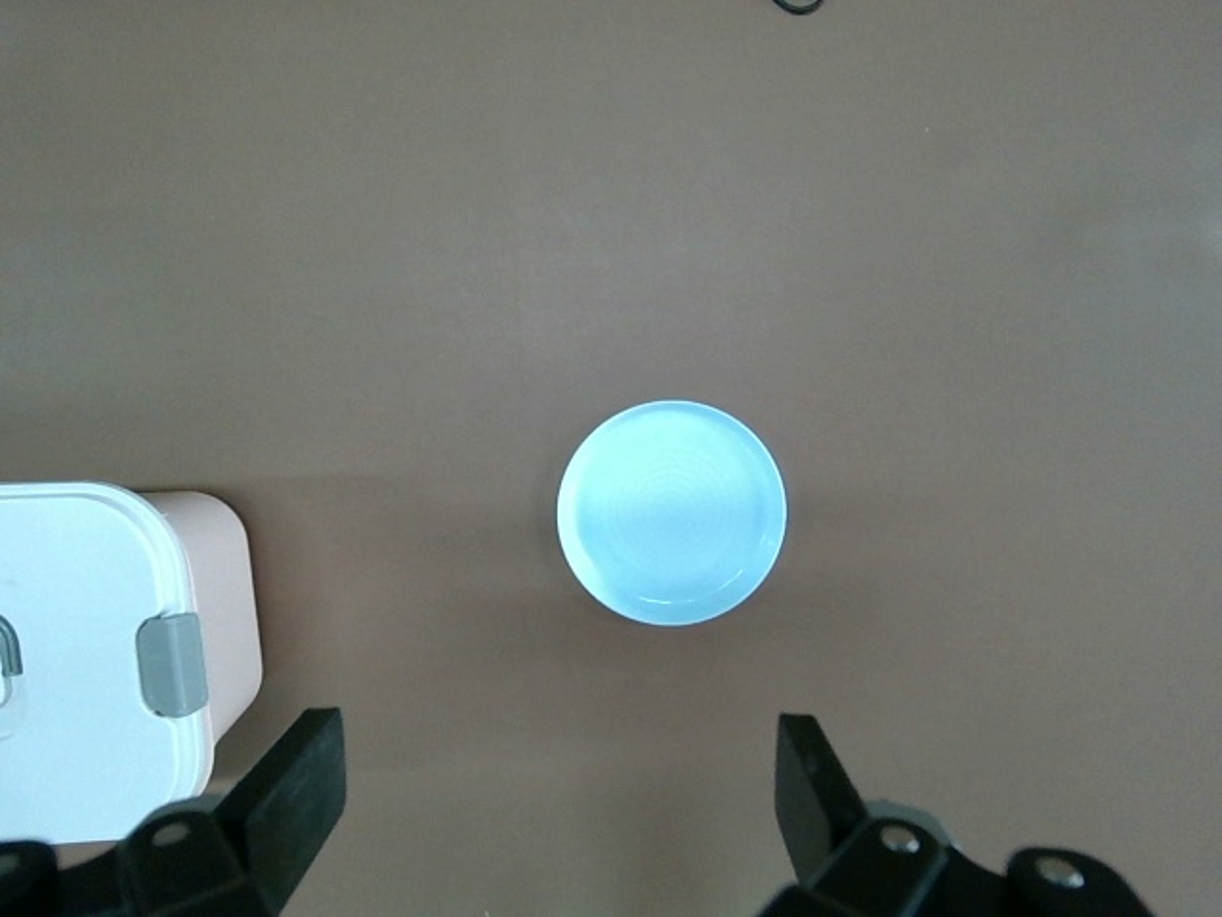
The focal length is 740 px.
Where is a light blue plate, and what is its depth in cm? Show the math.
Pixel: (673, 491)
Endpoints: (558, 513), (785, 513)
Span in pixels = 785 - 558 = 227 px
Physical span ≈ 18.4 cm
Distance from the camera = focal length × physical span / span in pixels = 740 × 18.4 / 227 = 60.0 cm
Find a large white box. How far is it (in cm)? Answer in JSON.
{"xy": [128, 631], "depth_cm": 46.4}
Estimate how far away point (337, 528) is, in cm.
62.0
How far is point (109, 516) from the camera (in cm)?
45.8
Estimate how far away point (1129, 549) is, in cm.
61.6
